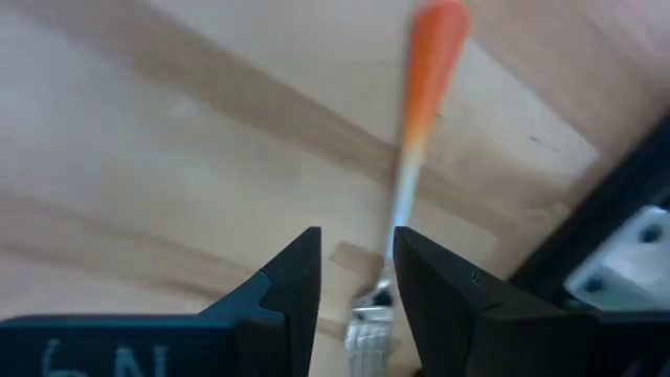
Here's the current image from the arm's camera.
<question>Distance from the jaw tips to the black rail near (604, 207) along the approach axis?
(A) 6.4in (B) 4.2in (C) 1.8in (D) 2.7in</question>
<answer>(C)</answer>
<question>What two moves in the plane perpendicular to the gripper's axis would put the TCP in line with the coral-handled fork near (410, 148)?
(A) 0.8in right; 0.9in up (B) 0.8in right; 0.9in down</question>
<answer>(A)</answer>
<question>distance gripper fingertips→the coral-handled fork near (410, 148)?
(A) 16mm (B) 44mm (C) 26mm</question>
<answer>(B)</answer>
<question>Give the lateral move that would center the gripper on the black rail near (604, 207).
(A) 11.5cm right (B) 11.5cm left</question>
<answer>(A)</answer>
